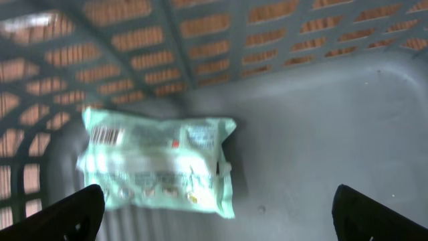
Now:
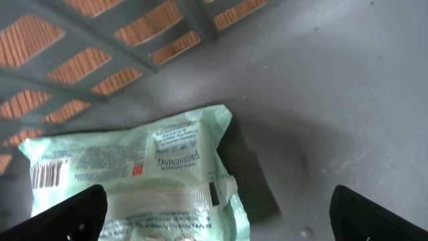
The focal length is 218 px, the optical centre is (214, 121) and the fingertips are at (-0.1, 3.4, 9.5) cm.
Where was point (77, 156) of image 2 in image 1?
[129, 128]
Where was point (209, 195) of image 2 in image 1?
[215, 168]
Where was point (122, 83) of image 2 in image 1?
[171, 90]
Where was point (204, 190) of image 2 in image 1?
[213, 165]
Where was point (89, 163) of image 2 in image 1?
[138, 134]
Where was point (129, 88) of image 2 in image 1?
[171, 94]
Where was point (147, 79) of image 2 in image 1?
[186, 92]
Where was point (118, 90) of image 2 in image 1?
[165, 94]
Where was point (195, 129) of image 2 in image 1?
[214, 129]
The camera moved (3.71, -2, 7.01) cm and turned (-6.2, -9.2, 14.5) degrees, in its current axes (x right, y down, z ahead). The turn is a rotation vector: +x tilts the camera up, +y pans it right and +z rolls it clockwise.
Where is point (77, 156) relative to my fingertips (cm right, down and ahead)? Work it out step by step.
In image 1: (129, 128)
Lens distortion: small
Corrected for the turn = (129, 128) rotated by (6.2, 9.2, -14.5) degrees = (168, 121)
Shift in x = 168 - 77 = 91 px
Pixels from centre = 168 - 214 = -46 px
Depth = (focal length × move right - pixels from centre × move ahead) / shift = (218 × 3.71 - (-46) × 7.01) / 91 = (808.78 - (-322.46)) / 91 = 1131.24 / 91 = 12.4 cm
Right of the camera = (x - centre x) × depth / focal length = (77 - 214) × 12.4 / 218 = -7.8 cm
Down from the camera = (y - centre y) × depth / focal length = (156 - 121) × 12.4 / 218 = 2.0 cm
From the fingertips = (right, down, depth) - fingertips = (-7.8, 2.0, 12.4) - (-0.1, 3.4, 9.5) = (-7.7, -1.4, 2.9) cm
Would closing now pinch that exact spot? no
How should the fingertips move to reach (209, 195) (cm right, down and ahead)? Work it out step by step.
In image 1: (215, 168)
Lens distortion: small
Corrected for the turn = (215, 168) rotated by (6.2, 9.2, -14.5) degrees = (259, 138)
Shift in y = 138 - 195 = -57 px
Pixels from centre = 138 - 121 = 17 px
Depth = (focal length × move down - pixels from centre × move ahead) / shift = (218 × (-2) - 17 × 7.01) / (-57) = (-436 - 119.17) / (-57) = -555.17 / (-57) = 9.7 cm
Right of the camera = (x - centre x) × depth / focal length = (209 - 214) × 9.7 / 218 = -0.2 cm
Down from the camera = (y - centre y) × depth / focal length = (195 - 121) × 9.7 / 218 = 3.3 cm
From the fingertips = (right, down, depth) - fingertips = (-0.2, 3.3, 9.7) - (-0.1, 3.4, 9.5) = (-0.1, -0.1, 0.2) cm
Would closing now pinch that exact spot? yes
